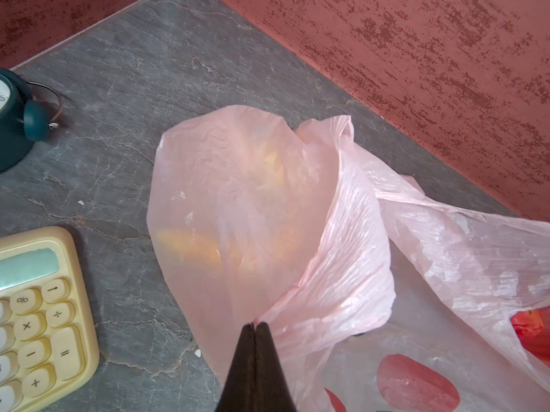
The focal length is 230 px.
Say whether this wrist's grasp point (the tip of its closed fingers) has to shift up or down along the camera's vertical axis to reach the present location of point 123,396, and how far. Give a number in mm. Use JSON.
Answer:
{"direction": "down", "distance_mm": 101}

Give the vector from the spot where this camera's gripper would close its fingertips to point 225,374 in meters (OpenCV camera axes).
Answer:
(-0.037, 0.095, 0.117)

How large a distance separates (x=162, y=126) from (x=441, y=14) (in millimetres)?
511

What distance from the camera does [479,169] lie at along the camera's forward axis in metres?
0.629

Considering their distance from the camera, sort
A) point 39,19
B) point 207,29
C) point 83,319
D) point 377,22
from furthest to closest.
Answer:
point 377,22 > point 207,29 > point 39,19 > point 83,319

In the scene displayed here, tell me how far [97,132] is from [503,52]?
0.672 metres

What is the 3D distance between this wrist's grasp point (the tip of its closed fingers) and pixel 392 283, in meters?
0.075

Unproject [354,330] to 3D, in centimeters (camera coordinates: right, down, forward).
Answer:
(3.5, 5.3, 11.0)

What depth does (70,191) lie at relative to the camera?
0.226 m

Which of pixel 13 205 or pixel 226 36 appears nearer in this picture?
pixel 13 205

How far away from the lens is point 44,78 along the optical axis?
260mm

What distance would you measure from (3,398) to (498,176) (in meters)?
0.904

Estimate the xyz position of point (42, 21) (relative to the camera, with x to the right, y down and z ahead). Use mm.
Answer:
(-334, -249, 301)

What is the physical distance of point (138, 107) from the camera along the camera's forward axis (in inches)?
11.85

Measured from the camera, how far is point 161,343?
0.213 metres

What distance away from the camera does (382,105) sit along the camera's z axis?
1.902 ft

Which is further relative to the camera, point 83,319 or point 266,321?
point 83,319

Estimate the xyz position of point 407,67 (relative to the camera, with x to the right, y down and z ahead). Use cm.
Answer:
(27.4, -27.0, 50.7)

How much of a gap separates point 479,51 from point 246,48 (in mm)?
431

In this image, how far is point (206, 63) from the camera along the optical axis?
1.285 ft

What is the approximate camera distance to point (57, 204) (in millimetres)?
217

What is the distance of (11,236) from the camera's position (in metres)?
0.178

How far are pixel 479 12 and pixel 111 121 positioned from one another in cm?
60.4

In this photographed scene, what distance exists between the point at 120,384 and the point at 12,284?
0.116 metres

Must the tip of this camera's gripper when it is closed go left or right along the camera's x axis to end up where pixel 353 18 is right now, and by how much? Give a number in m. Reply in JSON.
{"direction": "right", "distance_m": 0.162}

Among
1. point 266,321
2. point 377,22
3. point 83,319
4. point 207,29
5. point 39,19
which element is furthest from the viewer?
point 377,22

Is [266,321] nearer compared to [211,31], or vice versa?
[266,321]
